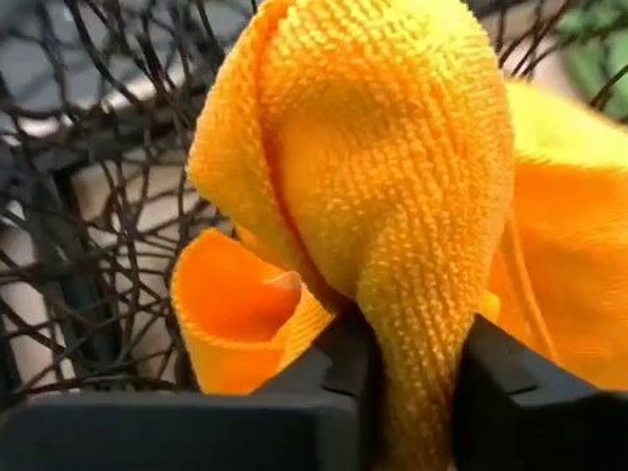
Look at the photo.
**Question:** how far to the orange towel at (x=410, y=353) from the fingertips
**Answer:** The fingertips are 0.032 m from the orange towel at (x=410, y=353).

